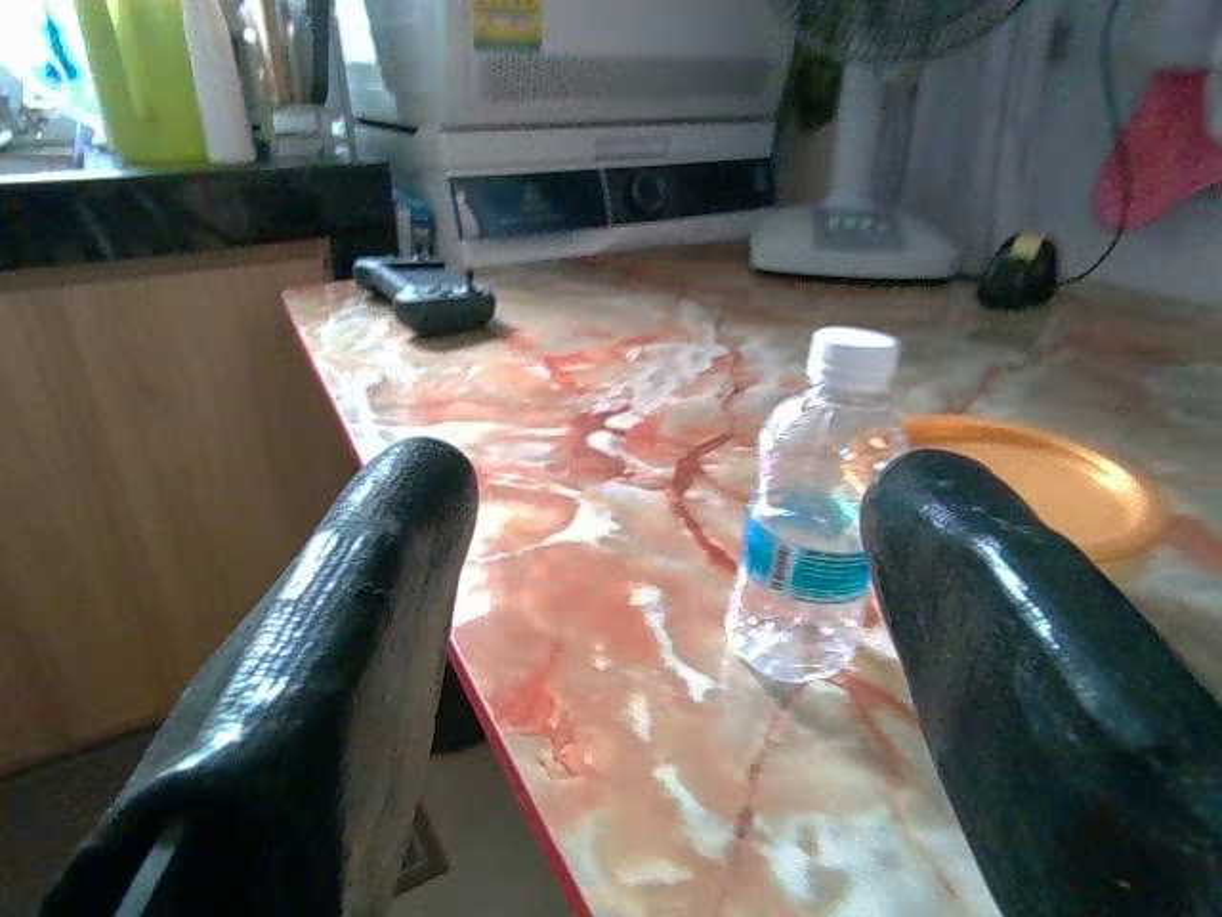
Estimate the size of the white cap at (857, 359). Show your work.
True size: about 2.7 cm
Edge pixels: (811, 351), (894, 366)
Apparent size = sqrt((894 - 811)^2 + (366 - 351)^2) = 84 px
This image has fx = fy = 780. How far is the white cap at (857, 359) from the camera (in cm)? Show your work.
Depth = focal length * true size / apparent size = 780 * 2.7 / 84 = 25.1 cm
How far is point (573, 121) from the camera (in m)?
1.009
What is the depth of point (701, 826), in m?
0.230
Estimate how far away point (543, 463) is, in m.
0.454
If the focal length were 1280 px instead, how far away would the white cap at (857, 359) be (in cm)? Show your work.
Depth = focal length * true size / apparent size = 1280 * 2.7 / 84 = 41.1 cm
